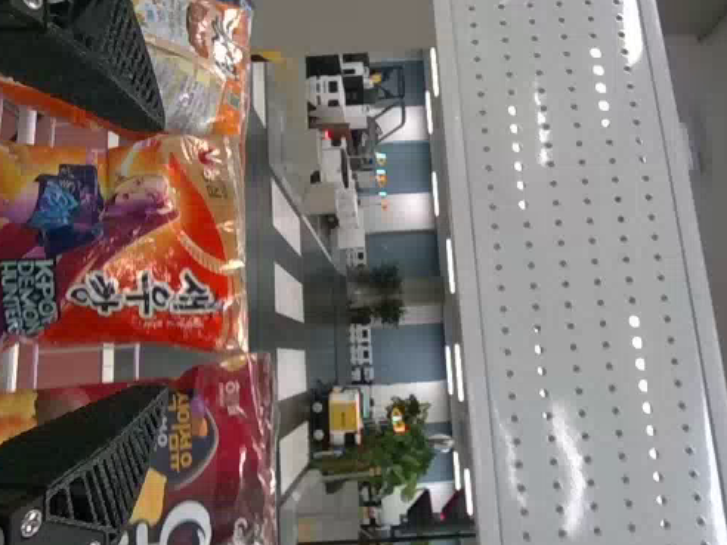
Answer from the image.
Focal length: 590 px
- What depth does the camera see the spot at [225, 210] at?
[A] 0.78 m [B] 0.42 m
- B
- Tell me the distance from the viewpoint to the spot at [322, 436].
[A] 7.38 m [B] 14.93 m [C] 30.21 m [D] 61.11 m
- A
- How much distance separates the camera from the spot at [260, 5]?
[A] 1.49 m [B] 2.24 m
- B
- Say the depth of the spot at [676, 158].
[A] 0.24 m [B] 0.45 m [C] 0.13 m [D] 0.84 m
- B
- What's the depth to the spot at [398, 28]?
[A] 2.41 m [B] 4.59 m [C] 1.26 m
- A
- How far are the spot at [398, 28] and the spot at [676, 158] from each other?
[A] 1.02 m [B] 4.64 m [C] 2.17 m [D] 0.48 m
- C
- Please report the distance between the lens and the spot at [288, 36].
[A] 2.44 m [B] 4.82 m
- A
- Give the depth of the spot at [486, 186] relative to the camera.
[A] 0.45 m [B] 0.23 m [C] 0.87 m [D] 0.12 m
- A
